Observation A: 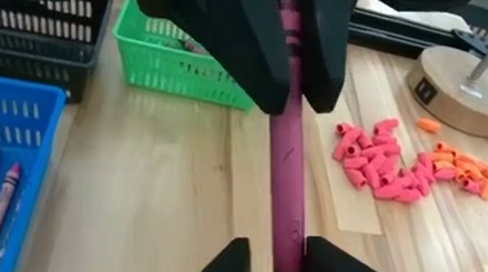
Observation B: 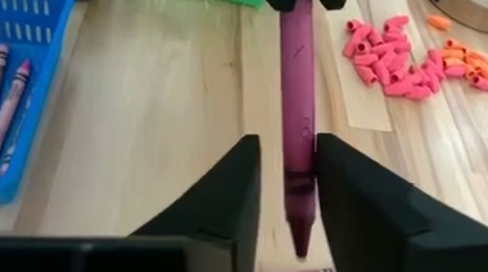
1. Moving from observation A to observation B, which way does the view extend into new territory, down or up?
down
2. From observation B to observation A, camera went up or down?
up
